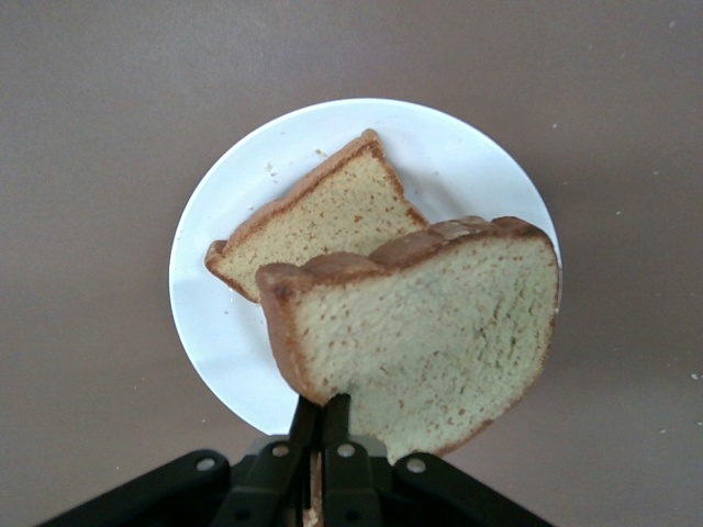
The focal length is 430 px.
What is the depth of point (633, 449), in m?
0.320
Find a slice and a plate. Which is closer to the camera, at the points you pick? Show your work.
Slice: pixel (431, 328), depth ≈ 16.7 cm
Plate: pixel (455, 172), depth ≈ 22.9 cm
Comparison: 16.7 < 22.9
Closer to the camera: slice
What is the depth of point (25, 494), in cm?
34.4
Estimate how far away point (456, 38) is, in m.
0.233
